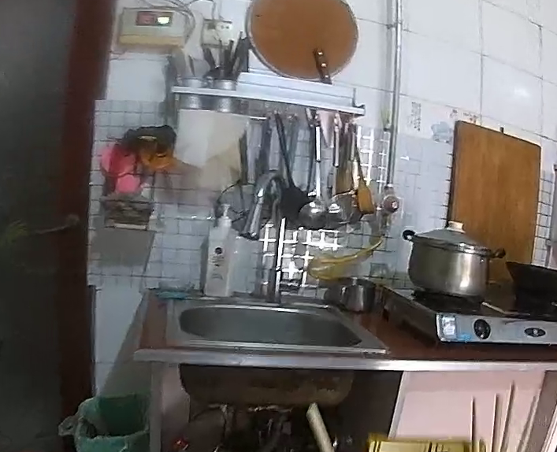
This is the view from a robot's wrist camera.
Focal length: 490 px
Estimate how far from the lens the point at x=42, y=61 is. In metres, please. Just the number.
1.384
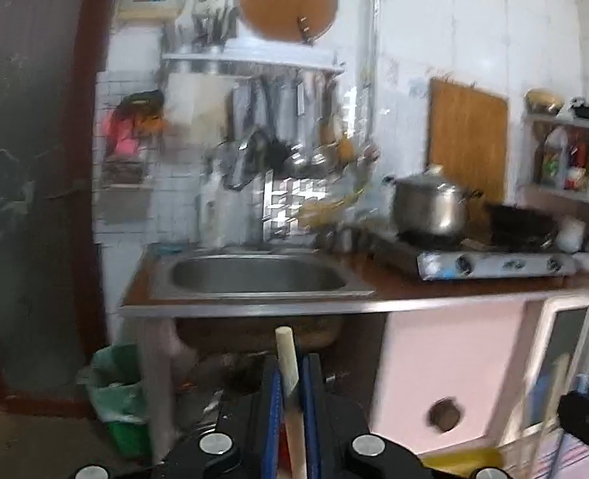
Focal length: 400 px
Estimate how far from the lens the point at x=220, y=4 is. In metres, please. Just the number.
1.172
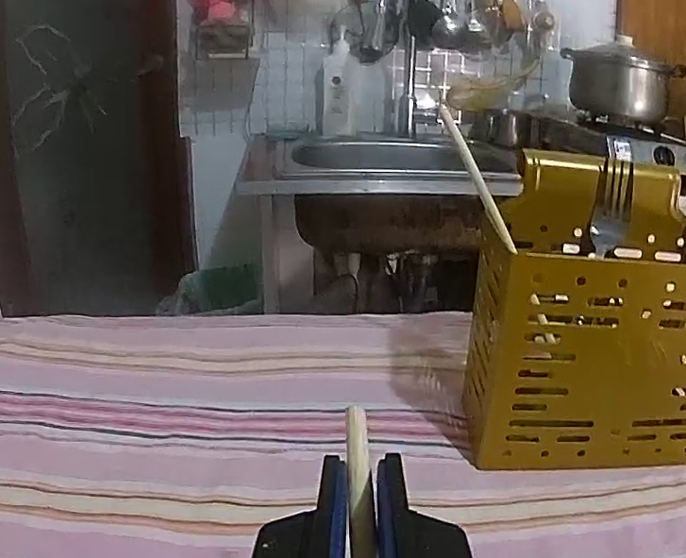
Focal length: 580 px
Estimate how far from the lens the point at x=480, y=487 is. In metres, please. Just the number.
0.289
